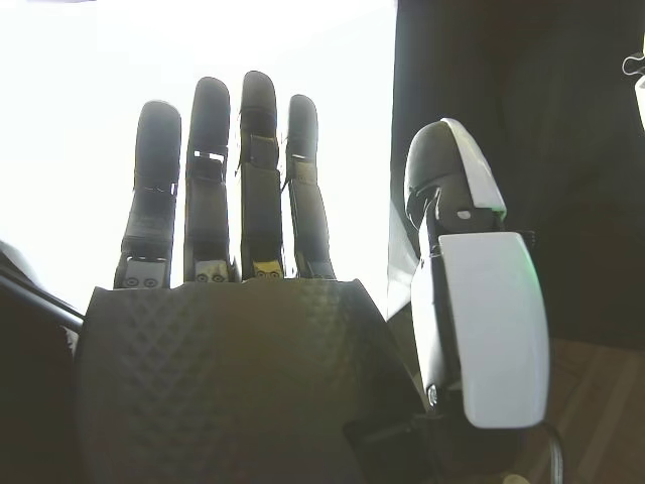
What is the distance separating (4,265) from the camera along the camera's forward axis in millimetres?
336

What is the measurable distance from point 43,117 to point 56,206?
87 millimetres

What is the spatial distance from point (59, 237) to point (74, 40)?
19.5 centimetres

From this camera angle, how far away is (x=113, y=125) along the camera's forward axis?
326mm

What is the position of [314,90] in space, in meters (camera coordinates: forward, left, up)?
(0.443, 0.013, 0.236)

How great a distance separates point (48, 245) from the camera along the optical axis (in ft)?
1.076

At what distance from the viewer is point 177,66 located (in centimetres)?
34.0

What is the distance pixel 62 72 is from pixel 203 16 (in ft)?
0.501

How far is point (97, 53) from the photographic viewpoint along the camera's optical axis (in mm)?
297

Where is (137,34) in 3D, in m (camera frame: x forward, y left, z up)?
(0.309, 0.189, 0.227)

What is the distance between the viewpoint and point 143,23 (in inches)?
12.15

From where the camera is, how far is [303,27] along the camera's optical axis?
0.402 meters

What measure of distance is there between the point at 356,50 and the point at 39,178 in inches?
16.62

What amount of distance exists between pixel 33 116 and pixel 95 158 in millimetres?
61

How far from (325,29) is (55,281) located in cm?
45.3

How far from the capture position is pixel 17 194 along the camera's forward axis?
0.974ft

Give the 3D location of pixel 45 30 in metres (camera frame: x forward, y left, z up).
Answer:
(0.268, 0.252, 0.207)

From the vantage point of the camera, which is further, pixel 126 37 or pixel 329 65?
pixel 329 65

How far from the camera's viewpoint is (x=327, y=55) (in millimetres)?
433

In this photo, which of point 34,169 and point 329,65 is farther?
point 329,65
